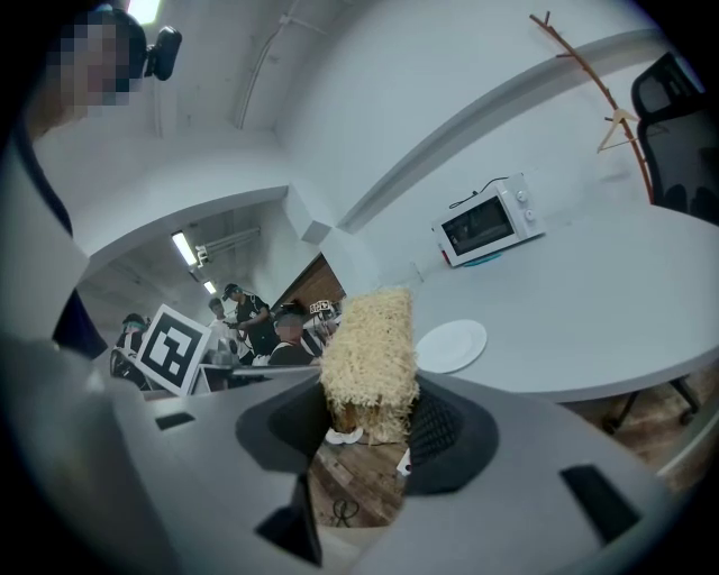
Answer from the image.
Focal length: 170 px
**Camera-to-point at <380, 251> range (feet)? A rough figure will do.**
It's about 5 feet away.

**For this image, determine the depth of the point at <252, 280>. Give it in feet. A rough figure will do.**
About 15 feet from the camera.

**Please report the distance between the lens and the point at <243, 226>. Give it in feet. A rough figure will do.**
The depth is 11 feet.

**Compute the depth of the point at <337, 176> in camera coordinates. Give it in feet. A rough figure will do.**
Around 5 feet.

